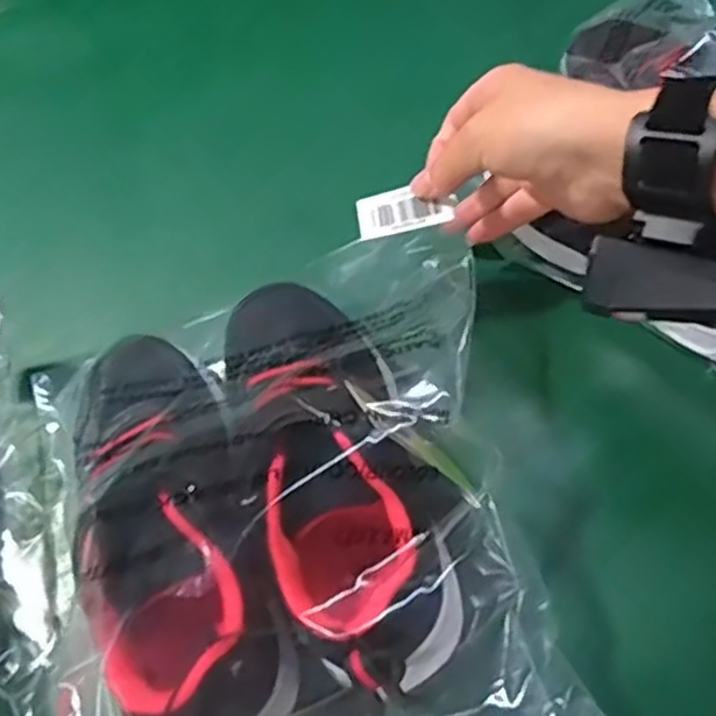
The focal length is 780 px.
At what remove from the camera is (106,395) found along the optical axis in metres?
0.41

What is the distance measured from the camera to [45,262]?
1.738 ft

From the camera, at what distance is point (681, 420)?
40.9 cm

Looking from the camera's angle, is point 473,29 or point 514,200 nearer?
point 514,200

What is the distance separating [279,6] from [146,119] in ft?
0.44

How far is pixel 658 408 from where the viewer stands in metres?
0.41

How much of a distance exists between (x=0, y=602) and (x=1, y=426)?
0.317 feet

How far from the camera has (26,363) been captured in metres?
0.49

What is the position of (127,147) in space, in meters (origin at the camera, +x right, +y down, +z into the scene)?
(-0.167, -0.154, 0.567)

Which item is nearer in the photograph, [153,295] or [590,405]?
[590,405]

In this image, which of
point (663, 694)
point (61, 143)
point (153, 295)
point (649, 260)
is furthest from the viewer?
point (61, 143)

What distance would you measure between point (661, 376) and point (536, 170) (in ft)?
0.50

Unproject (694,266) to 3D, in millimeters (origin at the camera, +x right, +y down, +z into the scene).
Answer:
(136, -37, 308)

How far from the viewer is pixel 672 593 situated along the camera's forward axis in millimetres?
375

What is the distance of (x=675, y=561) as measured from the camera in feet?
1.25

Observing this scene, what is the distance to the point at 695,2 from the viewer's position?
0.47 metres

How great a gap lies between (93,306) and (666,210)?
357 millimetres

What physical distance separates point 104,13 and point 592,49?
403 mm

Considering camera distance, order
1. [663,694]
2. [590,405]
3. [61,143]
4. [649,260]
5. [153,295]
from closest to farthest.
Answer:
1. [649,260]
2. [663,694]
3. [590,405]
4. [153,295]
5. [61,143]

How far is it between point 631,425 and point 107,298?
32.9 centimetres

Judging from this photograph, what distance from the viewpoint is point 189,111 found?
0.57 meters

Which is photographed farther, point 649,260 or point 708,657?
point 708,657

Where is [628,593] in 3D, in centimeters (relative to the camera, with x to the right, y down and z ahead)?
(12.7, 10.9, 37.6)
